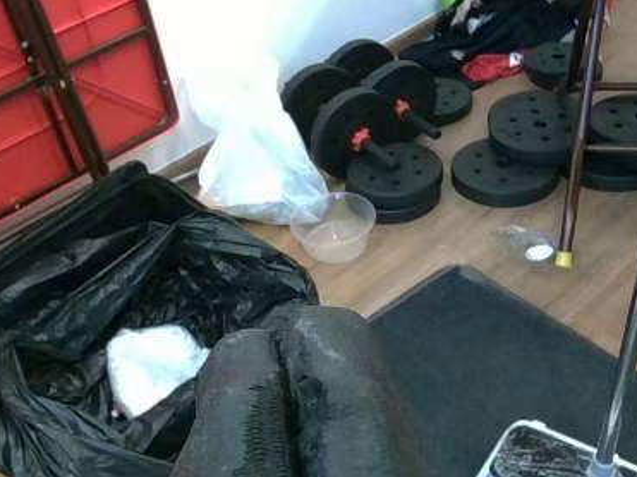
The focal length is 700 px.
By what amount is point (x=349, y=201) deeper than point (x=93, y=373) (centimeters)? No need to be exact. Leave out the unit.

37

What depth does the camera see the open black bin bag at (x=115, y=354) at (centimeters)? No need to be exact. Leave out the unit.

96

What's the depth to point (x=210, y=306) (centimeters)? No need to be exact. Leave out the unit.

106

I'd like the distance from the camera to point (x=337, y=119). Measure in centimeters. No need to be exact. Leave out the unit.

135

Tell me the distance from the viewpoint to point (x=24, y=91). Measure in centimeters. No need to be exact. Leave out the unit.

112

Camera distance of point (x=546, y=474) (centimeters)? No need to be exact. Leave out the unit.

85

